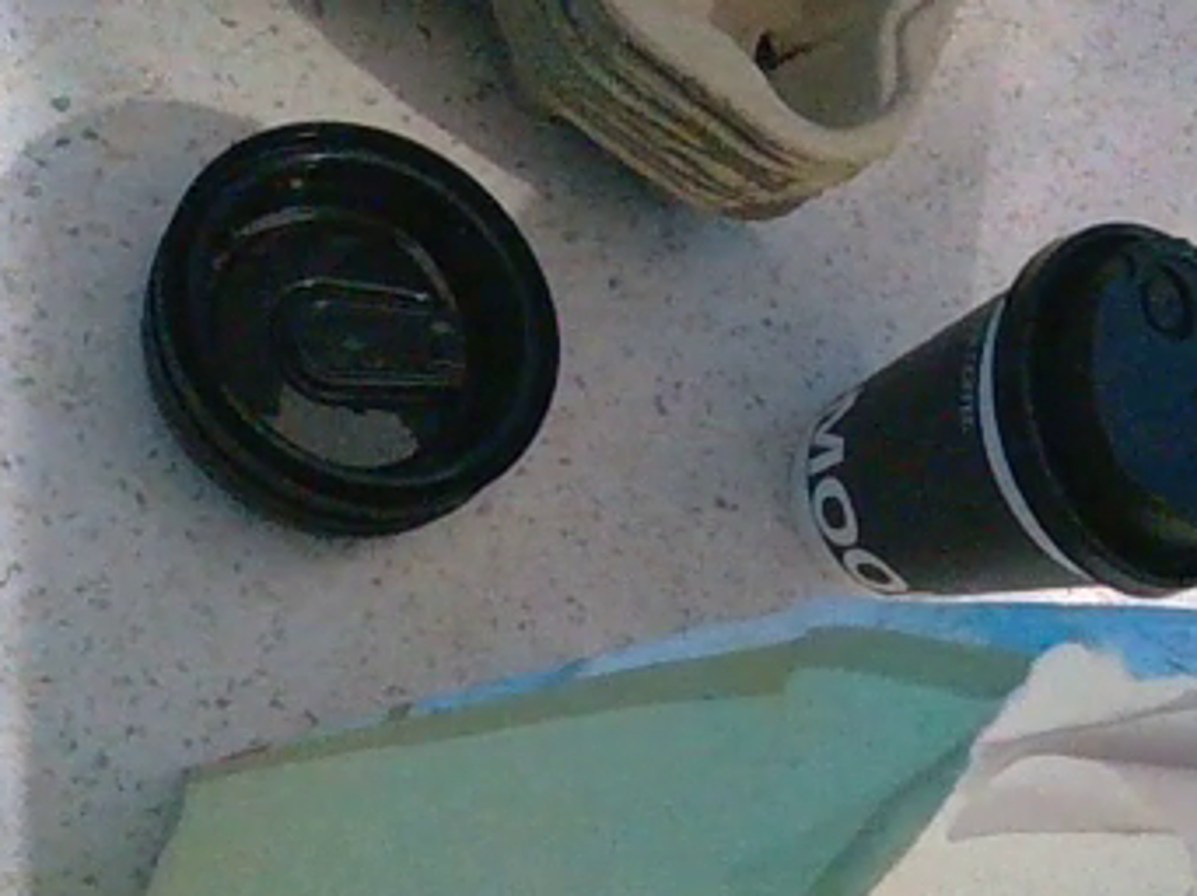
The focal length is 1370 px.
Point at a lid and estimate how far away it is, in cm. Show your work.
Position in the image: (351, 330)
Edges: (148, 329), (554, 329)
Size in the image = 554 - 148 = 406 px
Physical size: about 9.0 cm
Depth = focal length * physical size / size in the image = 1370 * 9.0 / 406 = 30.4 cm
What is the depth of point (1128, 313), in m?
0.30
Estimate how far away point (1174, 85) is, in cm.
51.5
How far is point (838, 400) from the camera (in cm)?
39.0
